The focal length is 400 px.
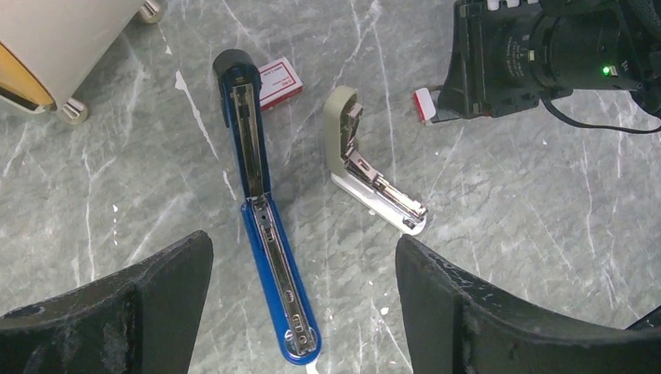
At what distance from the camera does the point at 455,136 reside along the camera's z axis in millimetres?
443

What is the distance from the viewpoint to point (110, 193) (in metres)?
0.358

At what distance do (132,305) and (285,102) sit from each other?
0.347m

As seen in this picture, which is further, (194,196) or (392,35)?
(392,35)

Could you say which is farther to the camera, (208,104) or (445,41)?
(445,41)

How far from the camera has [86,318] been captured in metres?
0.069

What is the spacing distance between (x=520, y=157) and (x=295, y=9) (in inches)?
11.66

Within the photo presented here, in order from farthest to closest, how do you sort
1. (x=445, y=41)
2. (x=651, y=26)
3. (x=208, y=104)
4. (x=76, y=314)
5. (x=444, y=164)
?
1. (x=445, y=41)
2. (x=444, y=164)
3. (x=208, y=104)
4. (x=651, y=26)
5. (x=76, y=314)

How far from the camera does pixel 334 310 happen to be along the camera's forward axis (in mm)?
372

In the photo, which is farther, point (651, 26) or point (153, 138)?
point (153, 138)

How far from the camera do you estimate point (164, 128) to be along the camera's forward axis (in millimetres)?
381

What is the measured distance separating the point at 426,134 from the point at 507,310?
0.373 meters

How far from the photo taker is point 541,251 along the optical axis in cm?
42.9

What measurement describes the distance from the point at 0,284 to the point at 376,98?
1.261 ft

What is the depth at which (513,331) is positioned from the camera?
2.47 inches

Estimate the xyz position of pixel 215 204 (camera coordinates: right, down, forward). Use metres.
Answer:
(-0.108, 0.016, 0.374)

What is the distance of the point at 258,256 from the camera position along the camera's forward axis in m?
0.358

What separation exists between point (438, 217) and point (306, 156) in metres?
0.148

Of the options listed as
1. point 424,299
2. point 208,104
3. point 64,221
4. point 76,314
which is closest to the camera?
point 76,314

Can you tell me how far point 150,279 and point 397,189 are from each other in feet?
1.107

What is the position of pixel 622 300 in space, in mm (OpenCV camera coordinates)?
(311, 121, 434)

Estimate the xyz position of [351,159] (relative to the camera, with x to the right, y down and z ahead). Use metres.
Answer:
(0.018, -0.024, 0.360)

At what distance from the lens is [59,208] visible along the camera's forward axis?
0.346 meters
